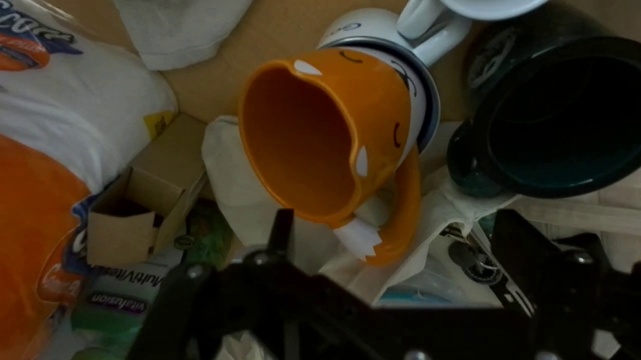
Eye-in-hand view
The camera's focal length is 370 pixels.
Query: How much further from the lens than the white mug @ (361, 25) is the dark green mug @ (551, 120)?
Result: 2.0 in.
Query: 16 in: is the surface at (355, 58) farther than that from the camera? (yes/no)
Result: No.
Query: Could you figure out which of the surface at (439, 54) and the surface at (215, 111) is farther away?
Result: The surface at (215, 111).
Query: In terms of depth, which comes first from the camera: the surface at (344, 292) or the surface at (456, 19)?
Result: The surface at (344, 292).
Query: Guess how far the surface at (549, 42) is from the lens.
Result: 7.5 in.
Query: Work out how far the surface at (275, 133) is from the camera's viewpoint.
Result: 8.2 in.
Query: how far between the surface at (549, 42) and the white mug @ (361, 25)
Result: 4.1 in.
